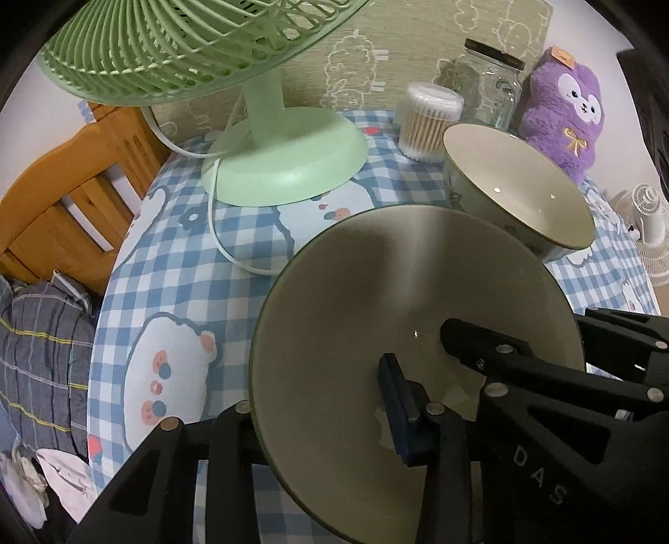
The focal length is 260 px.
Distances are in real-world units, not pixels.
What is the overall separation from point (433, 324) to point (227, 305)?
12.2 centimetres

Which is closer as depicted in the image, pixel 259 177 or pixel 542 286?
pixel 542 286

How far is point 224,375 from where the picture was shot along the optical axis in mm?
133

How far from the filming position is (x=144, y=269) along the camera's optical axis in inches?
6.58

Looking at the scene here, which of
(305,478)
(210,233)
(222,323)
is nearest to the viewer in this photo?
(305,478)

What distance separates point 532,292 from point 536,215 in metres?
0.119

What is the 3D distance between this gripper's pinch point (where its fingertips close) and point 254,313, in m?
0.059

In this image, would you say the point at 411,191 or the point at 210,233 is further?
the point at 411,191

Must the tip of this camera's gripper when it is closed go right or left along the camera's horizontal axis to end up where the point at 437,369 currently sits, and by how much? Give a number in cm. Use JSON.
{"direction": "right", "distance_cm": 5.0}

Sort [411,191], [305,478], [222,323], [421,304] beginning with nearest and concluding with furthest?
[305,478]
[421,304]
[222,323]
[411,191]

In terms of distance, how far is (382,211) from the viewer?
0.097 metres

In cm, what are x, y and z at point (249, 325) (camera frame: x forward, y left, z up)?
(14.8, 5.3, -2.0)

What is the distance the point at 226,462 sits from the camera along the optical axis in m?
0.051

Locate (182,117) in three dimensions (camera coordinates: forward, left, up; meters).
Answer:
(0.245, 0.213, 0.241)

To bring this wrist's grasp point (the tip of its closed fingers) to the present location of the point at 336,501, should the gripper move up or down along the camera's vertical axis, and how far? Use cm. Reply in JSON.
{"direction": "down", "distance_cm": 2.8}

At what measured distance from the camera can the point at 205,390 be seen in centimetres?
12.8

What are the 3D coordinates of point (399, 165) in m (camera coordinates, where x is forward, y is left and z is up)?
(0.221, -0.059, 0.122)

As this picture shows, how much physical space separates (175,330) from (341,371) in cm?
11.6

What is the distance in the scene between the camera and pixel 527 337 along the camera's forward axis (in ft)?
0.305

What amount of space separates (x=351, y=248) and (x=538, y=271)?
8.3 cm

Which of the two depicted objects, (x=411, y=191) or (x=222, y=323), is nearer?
(x=222, y=323)

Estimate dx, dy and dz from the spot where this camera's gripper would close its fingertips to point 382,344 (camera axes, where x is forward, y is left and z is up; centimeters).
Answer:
(-1.2, -2.2, 1.0)

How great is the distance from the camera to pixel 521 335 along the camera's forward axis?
9.5 cm

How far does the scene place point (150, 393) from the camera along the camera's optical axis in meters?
0.123

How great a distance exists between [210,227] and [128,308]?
9.4 centimetres

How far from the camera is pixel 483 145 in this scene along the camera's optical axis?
0.154 m
